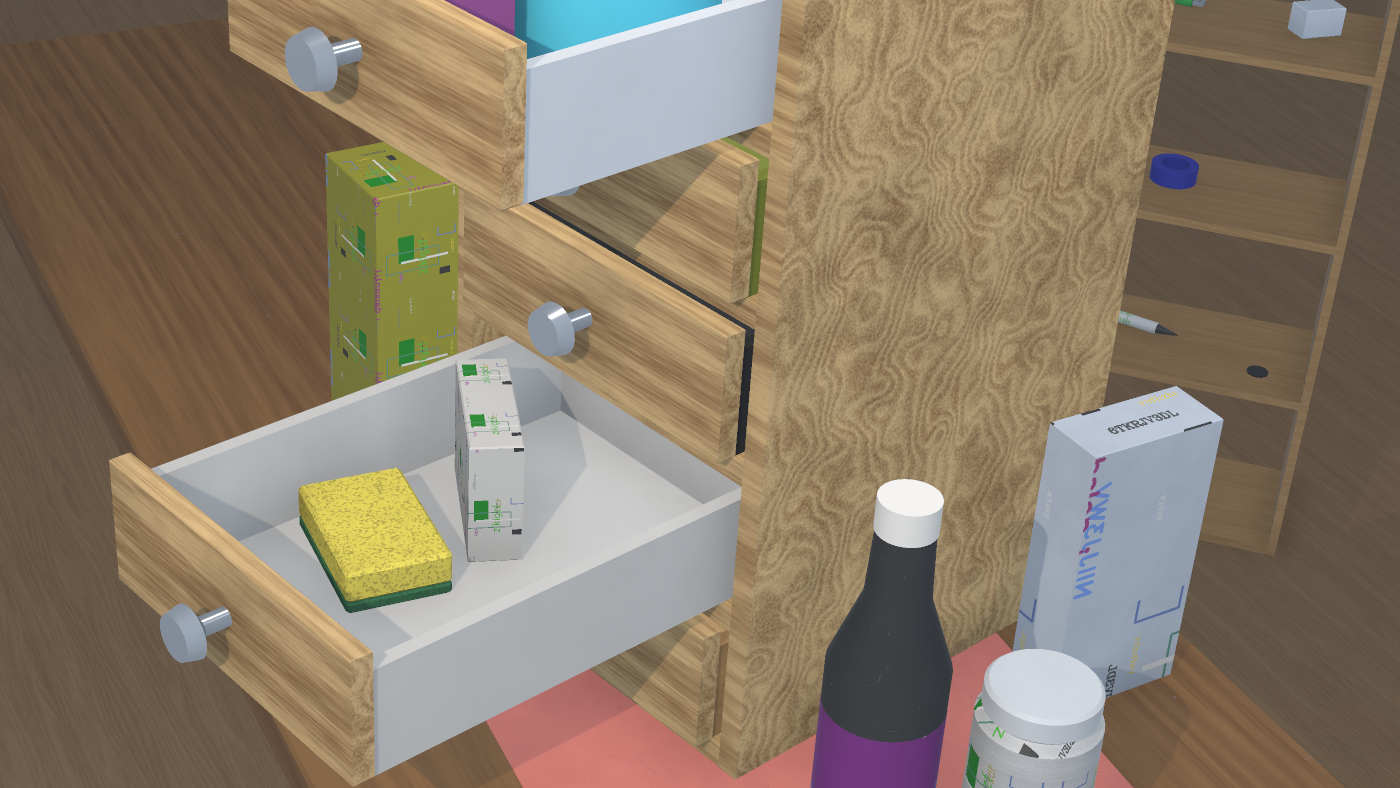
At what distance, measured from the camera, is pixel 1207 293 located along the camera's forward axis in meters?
3.19

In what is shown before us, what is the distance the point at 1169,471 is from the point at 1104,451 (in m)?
0.05

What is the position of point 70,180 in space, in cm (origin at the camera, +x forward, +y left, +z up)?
(176.2, 48.0, 16.3)

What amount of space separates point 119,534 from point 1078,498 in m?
0.49

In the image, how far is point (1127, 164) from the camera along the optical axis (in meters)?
1.22

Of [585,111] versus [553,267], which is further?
[553,267]

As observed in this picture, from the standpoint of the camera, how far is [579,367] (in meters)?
1.18

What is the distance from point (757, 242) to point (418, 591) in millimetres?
251

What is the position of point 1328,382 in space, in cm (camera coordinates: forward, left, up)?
(299.8, -81.5, 1.5)

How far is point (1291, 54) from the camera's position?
238.4 cm

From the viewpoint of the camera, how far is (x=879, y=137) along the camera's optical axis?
1.07 m

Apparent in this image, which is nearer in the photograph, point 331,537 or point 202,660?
point 331,537

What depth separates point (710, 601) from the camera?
1.17m

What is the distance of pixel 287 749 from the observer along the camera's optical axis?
1.22 metres

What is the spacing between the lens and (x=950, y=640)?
130.7cm

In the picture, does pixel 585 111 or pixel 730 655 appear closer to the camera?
pixel 585 111

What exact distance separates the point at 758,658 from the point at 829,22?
1.131 ft
